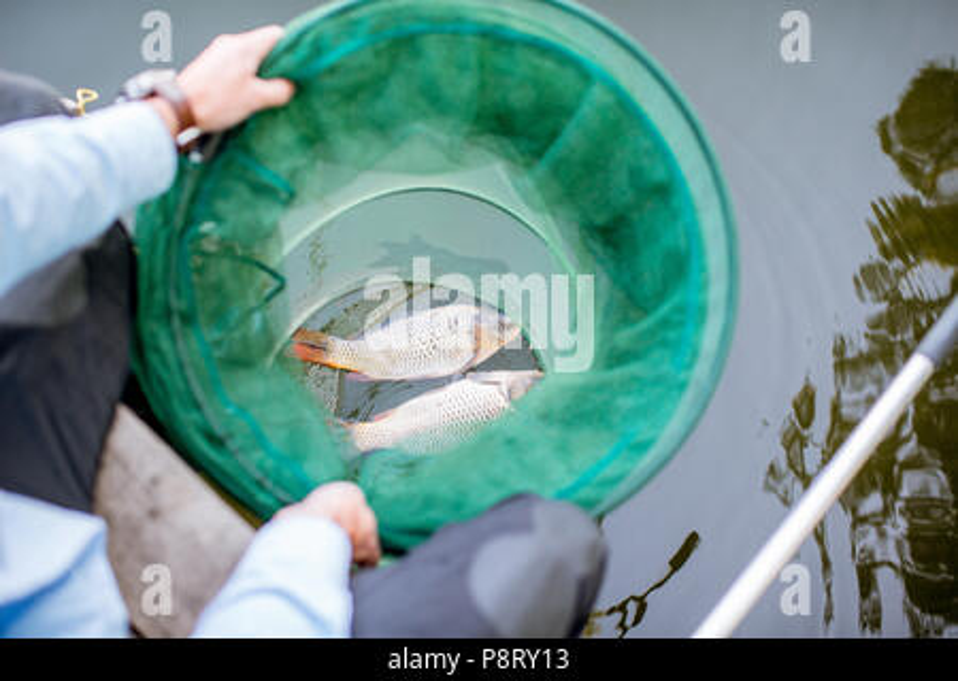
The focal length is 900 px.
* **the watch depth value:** 76.2 centimeters
